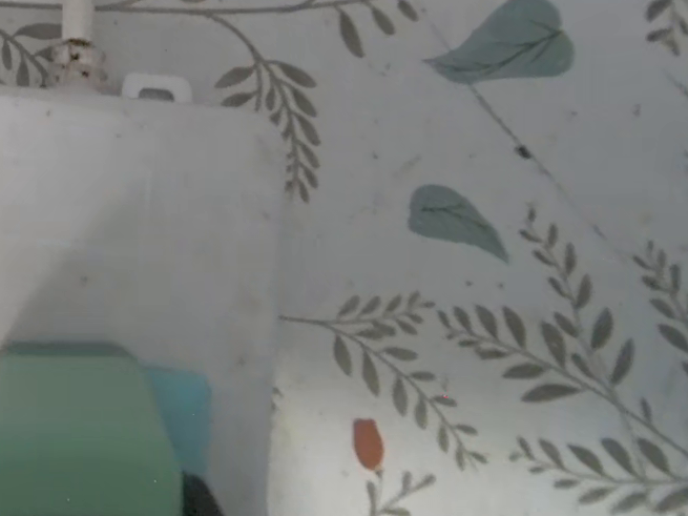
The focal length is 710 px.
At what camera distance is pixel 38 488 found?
76mm

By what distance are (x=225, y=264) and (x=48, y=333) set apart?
3.3cm

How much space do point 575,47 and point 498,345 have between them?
0.06 m

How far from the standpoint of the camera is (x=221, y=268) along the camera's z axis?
128 millimetres

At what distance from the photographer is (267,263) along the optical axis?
0.13 m

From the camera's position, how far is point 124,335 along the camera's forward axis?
0.12m

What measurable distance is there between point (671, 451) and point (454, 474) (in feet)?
0.15

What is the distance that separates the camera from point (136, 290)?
0.12 m

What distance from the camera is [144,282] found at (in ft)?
0.40

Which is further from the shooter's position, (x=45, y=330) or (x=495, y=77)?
(x=495, y=77)

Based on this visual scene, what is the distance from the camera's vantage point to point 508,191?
0.589 feet

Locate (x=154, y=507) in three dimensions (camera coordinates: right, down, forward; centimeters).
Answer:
(-2.1, 2.6, 8.1)

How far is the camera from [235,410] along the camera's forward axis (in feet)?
0.43

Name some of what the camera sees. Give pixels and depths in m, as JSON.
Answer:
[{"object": "green plug", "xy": [63, 427], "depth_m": 0.080}]

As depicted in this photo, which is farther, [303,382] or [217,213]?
[303,382]

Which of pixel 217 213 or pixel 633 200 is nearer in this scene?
pixel 217 213

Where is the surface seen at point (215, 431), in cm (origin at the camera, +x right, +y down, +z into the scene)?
(-2.2, 2.8, 12.9)

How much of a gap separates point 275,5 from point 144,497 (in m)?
0.11
